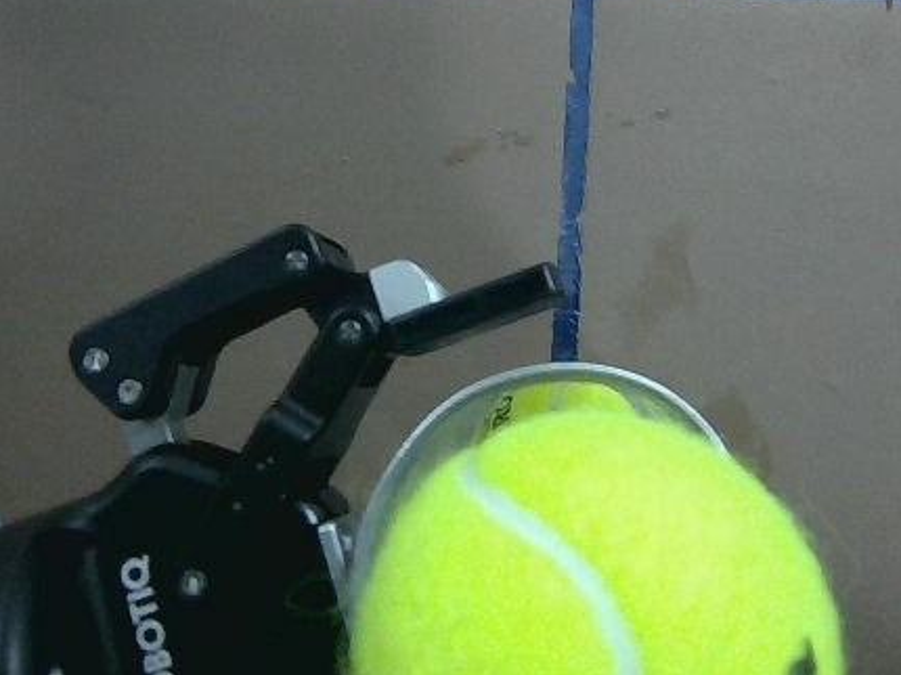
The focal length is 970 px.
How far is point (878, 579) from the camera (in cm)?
38.1
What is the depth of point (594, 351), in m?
0.40
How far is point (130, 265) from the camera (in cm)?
40.6
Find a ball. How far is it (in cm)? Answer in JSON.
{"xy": [591, 560], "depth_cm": 12.7}
